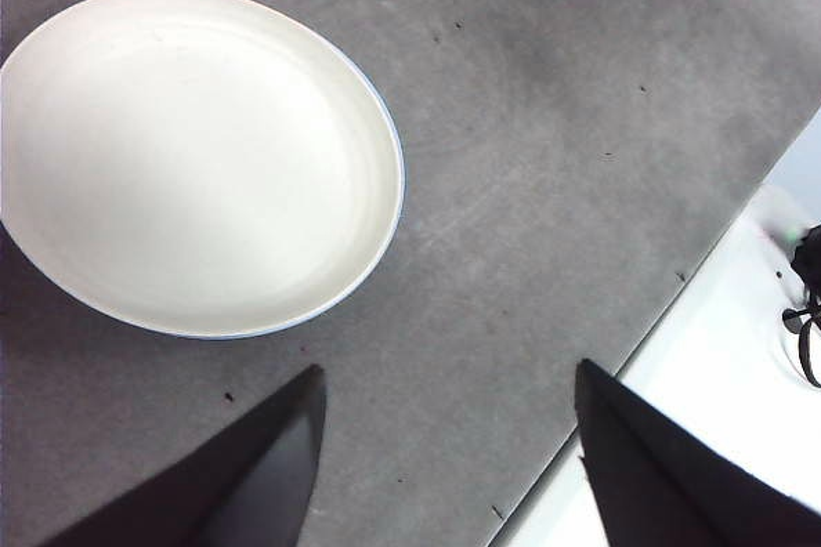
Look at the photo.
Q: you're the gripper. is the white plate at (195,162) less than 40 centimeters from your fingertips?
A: yep
